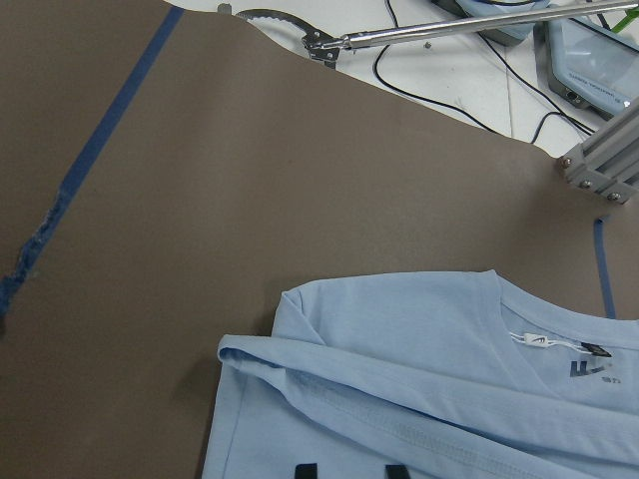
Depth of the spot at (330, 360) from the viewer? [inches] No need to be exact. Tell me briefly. The depth of the spot at (330, 360) is 11 inches.
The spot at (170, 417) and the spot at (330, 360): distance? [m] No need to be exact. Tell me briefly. The 3D distance between the spot at (170, 417) and the spot at (330, 360) comes to 0.09 metres.
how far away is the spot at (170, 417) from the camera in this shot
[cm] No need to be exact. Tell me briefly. The range from the camera to the spot at (170, 417) is 23 centimetres.
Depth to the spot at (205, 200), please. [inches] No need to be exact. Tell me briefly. In camera coordinates, the spot at (205, 200) has a depth of 12 inches.
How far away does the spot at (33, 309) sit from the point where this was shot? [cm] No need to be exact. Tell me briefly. Measured from the camera, the spot at (33, 309) is 23 centimetres away.
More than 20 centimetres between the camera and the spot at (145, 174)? yes
